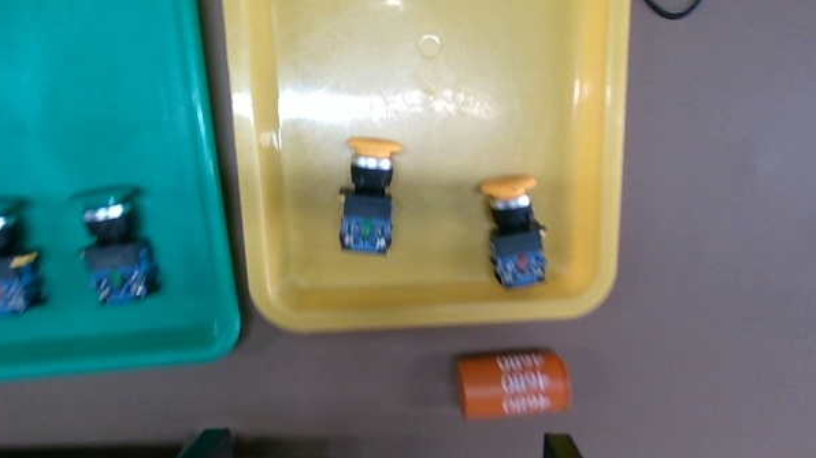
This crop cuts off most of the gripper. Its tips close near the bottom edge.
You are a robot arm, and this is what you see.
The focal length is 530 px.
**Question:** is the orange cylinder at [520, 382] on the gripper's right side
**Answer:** Yes

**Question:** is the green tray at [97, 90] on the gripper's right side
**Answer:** No

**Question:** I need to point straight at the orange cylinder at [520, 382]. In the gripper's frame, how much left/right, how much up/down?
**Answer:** Right by 3.2 inches and down by 2.5 inches

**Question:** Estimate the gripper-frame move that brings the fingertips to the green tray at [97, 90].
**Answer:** Left by 8.3 inches, up by 5.8 inches and forward by 8.4 inches

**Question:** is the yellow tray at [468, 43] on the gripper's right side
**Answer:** Yes

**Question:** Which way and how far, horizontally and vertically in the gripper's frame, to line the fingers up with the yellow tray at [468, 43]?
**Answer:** Right by 1.7 inches and up by 7.2 inches

